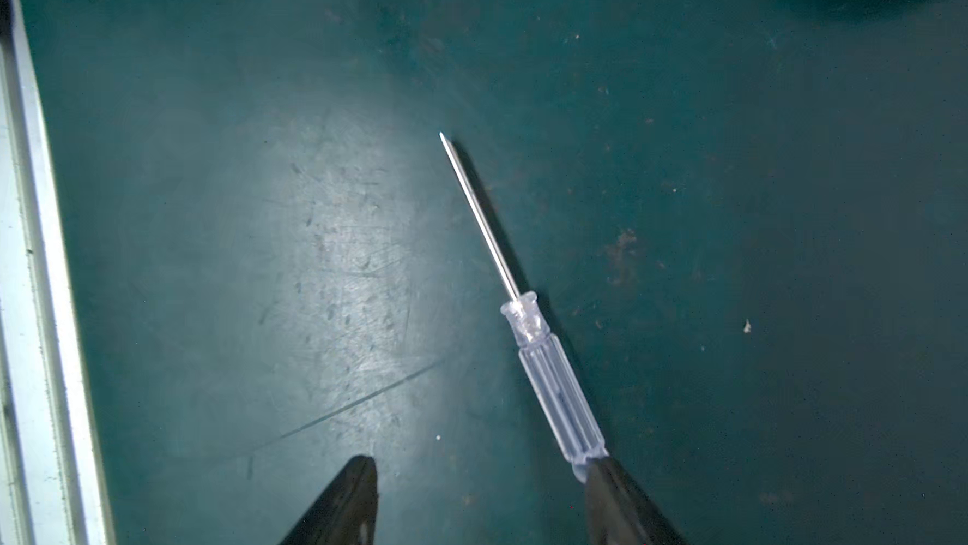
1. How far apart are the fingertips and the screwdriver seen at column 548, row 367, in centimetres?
7.7 centimeters.
